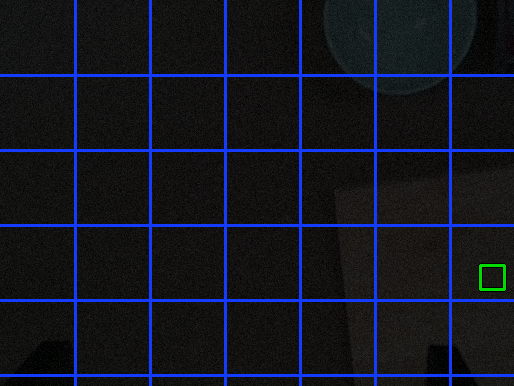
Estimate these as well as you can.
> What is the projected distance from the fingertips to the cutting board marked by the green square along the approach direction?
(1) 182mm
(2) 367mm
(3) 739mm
(2)
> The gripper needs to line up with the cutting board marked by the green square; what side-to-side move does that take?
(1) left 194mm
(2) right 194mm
(2)
